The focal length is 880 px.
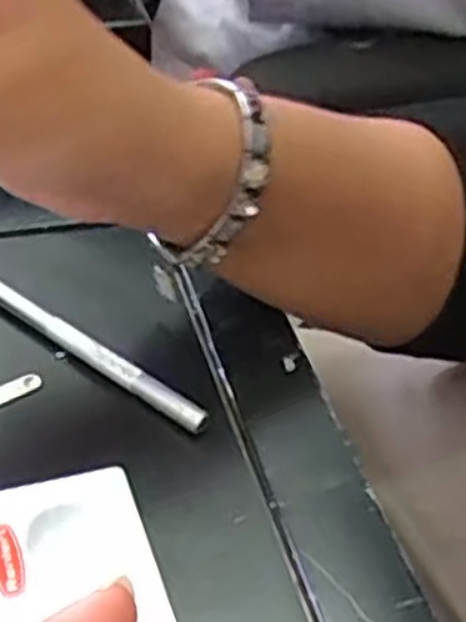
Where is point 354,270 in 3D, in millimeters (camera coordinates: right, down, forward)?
(40, -14, 309)

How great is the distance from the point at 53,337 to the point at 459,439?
0.189m

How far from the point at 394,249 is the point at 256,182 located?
0.063 metres

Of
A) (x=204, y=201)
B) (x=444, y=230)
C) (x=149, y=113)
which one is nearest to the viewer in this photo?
(x=149, y=113)

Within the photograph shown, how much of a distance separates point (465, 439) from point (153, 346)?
15.0 centimetres

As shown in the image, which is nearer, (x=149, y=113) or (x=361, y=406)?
(x=149, y=113)

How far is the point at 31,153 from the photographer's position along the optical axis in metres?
0.228

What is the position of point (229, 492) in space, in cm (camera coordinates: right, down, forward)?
(-0.2, 7.0, 33.8)

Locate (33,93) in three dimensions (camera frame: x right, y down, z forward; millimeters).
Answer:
(-50, -55, 220)

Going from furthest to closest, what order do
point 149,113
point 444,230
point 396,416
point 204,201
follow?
point 396,416
point 444,230
point 204,201
point 149,113

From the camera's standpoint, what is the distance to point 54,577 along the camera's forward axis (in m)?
0.233

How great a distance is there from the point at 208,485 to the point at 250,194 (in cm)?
12.3

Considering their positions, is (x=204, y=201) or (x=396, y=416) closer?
(x=204, y=201)

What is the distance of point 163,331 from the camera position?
0.330 m

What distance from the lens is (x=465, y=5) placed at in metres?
0.589

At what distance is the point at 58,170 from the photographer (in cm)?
23.5

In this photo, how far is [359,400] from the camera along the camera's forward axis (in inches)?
16.00

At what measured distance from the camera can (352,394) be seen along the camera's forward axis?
0.407 metres

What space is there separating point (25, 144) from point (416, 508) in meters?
0.241

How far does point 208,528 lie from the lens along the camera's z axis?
332 millimetres

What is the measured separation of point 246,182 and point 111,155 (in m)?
0.048

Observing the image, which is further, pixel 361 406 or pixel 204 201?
pixel 361 406

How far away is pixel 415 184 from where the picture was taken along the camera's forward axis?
311mm
